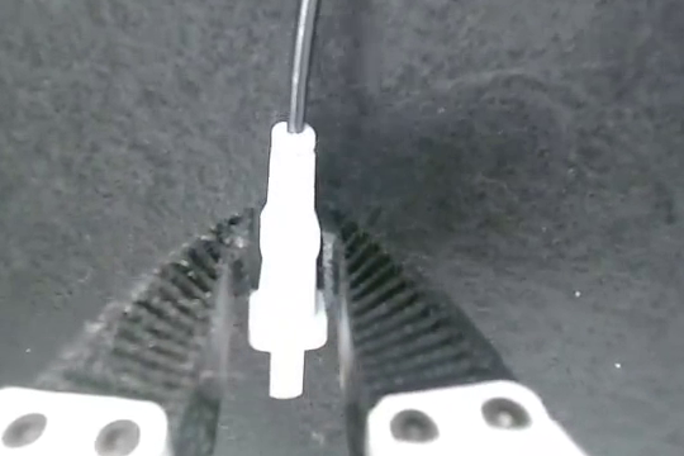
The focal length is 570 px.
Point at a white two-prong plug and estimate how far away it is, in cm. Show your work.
Location: (286, 305)
Opposite edges: (287, 128), (287, 398)
Span in the image = 398 - 128 = 270 px
Actual span ≈ 5.7 cm
Depth = focal length * actual span / span in the image = 570 * 5.7 / 270 = 12.0 cm
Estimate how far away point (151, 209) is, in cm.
12.8
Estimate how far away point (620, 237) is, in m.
0.126
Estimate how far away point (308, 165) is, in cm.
10.9
